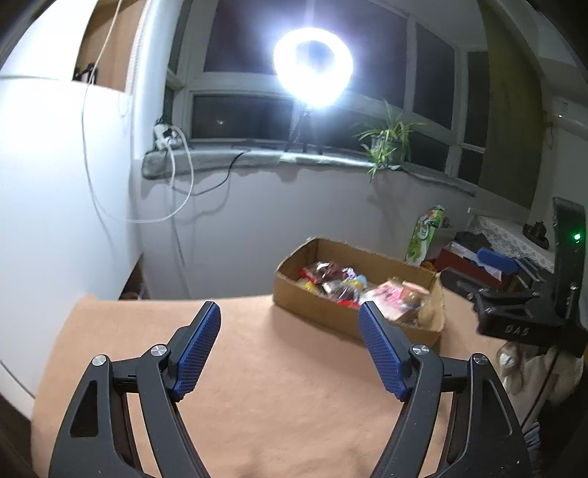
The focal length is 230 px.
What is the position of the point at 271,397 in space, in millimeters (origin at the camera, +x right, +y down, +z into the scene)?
(-20, 171, 210)

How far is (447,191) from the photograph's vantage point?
2.876ft

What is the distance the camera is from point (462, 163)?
1.633 meters

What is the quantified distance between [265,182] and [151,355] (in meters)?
0.652

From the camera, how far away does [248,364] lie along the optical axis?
24.6 centimetres

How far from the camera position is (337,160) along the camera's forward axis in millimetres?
699

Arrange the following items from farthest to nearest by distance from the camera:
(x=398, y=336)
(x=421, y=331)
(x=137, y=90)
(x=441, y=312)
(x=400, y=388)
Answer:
(x=137, y=90), (x=441, y=312), (x=421, y=331), (x=398, y=336), (x=400, y=388)

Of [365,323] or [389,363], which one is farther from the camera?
[365,323]

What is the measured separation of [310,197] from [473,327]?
602mm

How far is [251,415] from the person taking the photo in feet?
0.611

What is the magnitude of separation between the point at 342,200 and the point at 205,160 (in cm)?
47.2

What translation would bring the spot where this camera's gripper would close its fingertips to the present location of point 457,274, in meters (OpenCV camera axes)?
(0.138, -0.009, 0.017)

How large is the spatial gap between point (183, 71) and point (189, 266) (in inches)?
44.39

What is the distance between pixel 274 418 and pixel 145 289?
742 mm

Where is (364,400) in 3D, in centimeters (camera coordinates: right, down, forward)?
(8.8, 18.5, 20.9)

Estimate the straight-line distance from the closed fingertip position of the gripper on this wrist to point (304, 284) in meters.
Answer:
0.272

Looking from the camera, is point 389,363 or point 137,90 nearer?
point 389,363

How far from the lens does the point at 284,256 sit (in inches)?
31.78

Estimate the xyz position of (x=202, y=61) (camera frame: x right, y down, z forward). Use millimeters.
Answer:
(-521, -1089, 942)

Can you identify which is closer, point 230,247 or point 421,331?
point 421,331

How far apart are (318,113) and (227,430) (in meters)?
1.568

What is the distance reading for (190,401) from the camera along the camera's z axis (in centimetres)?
18.6

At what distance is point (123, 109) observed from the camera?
0.399 meters

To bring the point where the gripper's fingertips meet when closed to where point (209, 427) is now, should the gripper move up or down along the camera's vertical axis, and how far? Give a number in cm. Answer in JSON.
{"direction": "down", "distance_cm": 15.3}

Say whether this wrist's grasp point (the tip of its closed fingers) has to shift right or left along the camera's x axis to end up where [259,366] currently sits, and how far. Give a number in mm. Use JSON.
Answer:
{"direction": "left", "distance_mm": 36}

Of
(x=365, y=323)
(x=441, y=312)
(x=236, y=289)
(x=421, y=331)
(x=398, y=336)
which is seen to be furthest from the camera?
(x=236, y=289)

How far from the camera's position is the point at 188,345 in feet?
0.249
